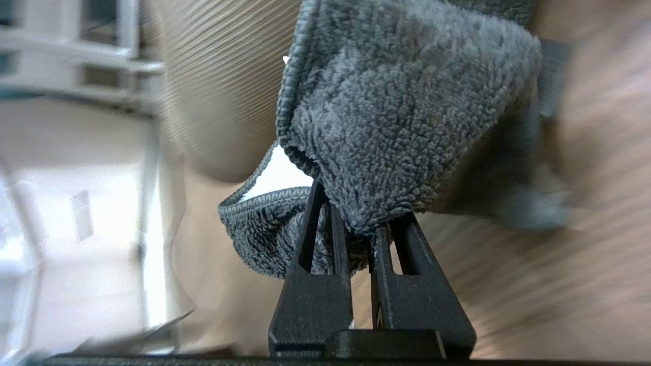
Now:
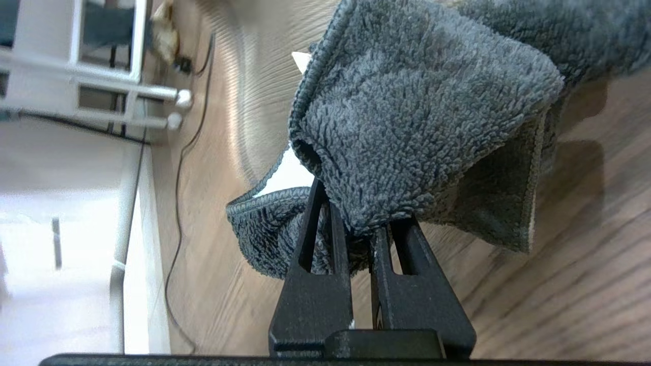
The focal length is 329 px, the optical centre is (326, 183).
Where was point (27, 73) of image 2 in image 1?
[35, 53]
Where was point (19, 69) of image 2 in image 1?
[27, 49]
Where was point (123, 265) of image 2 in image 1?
[143, 234]
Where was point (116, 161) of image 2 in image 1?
[131, 138]
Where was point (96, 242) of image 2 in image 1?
[120, 213]
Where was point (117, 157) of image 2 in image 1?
[131, 134]
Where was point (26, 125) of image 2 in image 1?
[48, 104]
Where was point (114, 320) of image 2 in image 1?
[140, 284]
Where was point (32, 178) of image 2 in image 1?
[58, 153]
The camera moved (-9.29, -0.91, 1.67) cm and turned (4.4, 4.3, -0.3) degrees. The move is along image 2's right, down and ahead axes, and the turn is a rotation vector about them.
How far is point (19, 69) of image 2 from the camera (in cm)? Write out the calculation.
Same point in image 1: (27, 49)
Lens distortion: small
With the camera's turn undone = (27, 49) rotated by (-4.4, -4.3, 0.3) degrees = (-11, 67)
Shift in x = -11 - 19 = -30 px
Pixels from centre = -11 - 326 = -337 px
Depth = (focal length · move right - pixels from centre · move ahead) / shift = (329 · (-9.29) - (-337) · 1.67) / (-30) = (-3056.41 - (-562.79)) / (-30) = -2493.62 / (-30) = 83.1 cm
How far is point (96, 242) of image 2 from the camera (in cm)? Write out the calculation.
Same point in image 1: (120, 213)
Lens distortion: small
With the camera's turn undone = (120, 213) rotated by (-4.4, -4.3, 0.3) degrees = (81, 240)
Shift in x = 81 - 96 = -15 px
Pixels from centre = 81 - 326 = -245 px
Depth = (focal length · move right - pixels from centre · move ahead) / shift = (329 · (-9.29) - (-245) · 1.67) / (-15) = (-3056.41 - (-409.15)) / (-15) = -2647.26 / (-15) = 176.5 cm
